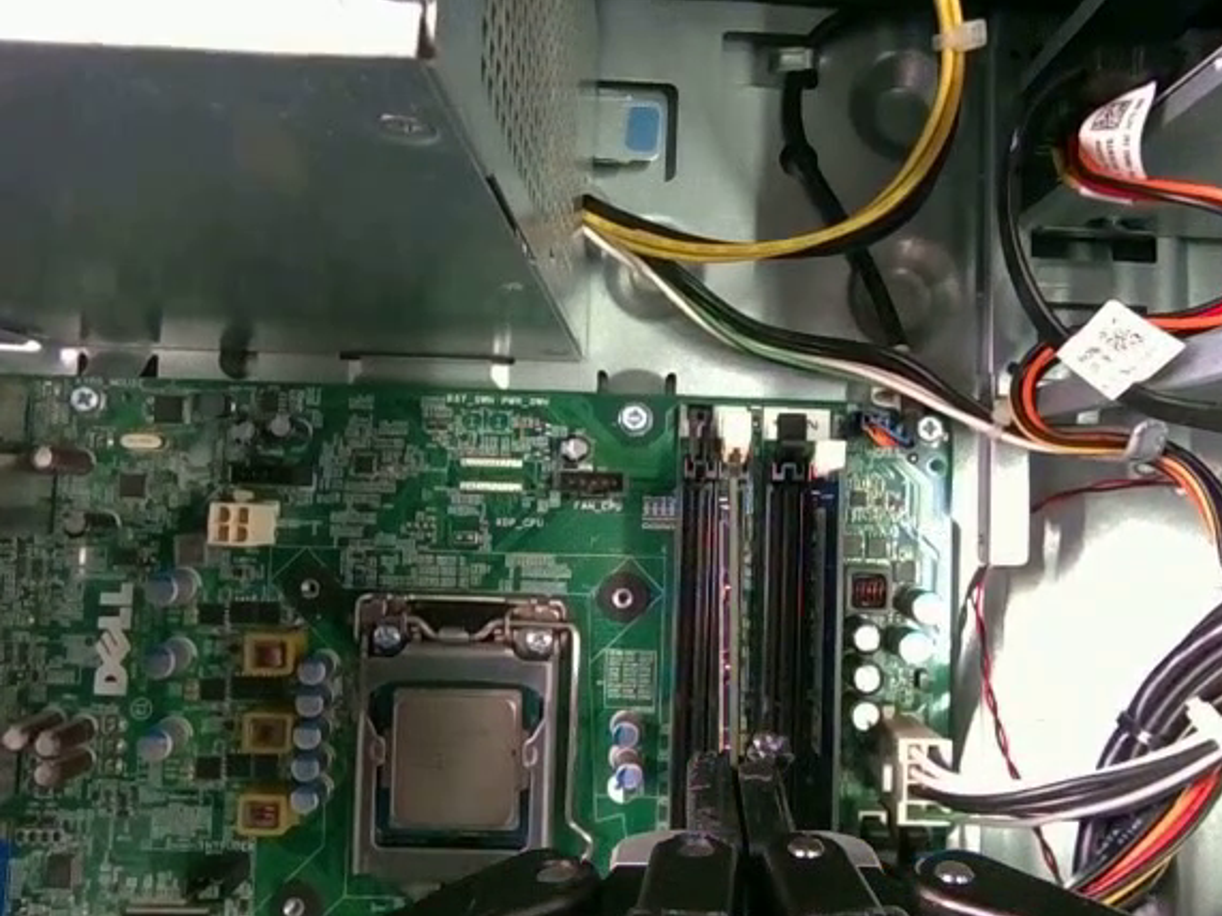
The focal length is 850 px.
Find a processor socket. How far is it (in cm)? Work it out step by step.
Pixel: (459, 756)
Opposite edges: (457, 688), (457, 831)
Span in pixels = 831 − 688 = 143 px
Real span ≈ 3.3 cm
Depth = focal length × real span / span in pixels = 850 × 3.3 / 143 = 19.6 cm
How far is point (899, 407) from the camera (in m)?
0.209
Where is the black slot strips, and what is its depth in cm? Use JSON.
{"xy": [715, 598], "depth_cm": 20.3}
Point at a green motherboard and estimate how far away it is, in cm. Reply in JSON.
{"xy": [533, 491], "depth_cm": 20.6}
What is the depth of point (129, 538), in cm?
20.2
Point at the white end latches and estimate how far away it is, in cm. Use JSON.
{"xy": [737, 429], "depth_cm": 20.1}
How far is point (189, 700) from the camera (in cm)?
20.1
